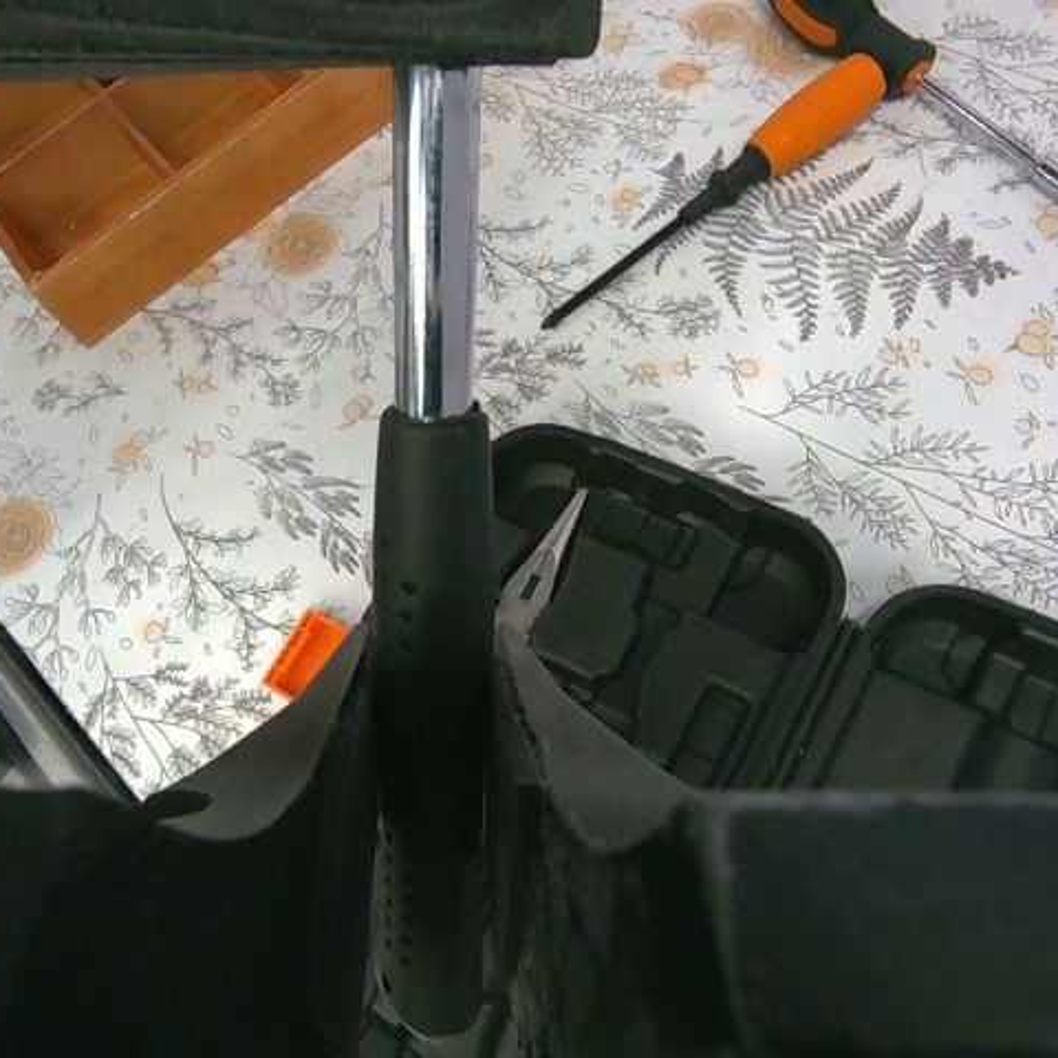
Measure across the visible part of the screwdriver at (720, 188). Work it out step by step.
Actual size ~ 18.4 cm
Endpoints: (542, 322), (881, 68)
Size in pixels = sqrt((881 - 542)**2 + (322 - 68)**2) = 424 px
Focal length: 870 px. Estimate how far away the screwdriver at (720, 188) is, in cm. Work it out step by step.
Distance = focal length * actual size / size in pixels = 870 * 18.4 / 424 = 37.8 cm
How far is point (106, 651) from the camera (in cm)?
37.8
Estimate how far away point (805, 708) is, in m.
0.280
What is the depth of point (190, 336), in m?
0.434
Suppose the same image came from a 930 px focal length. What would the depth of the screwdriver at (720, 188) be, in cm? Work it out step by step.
Distance = focal length * actual size / size in pixels = 930 * 18.4 / 424 = 40.4 cm
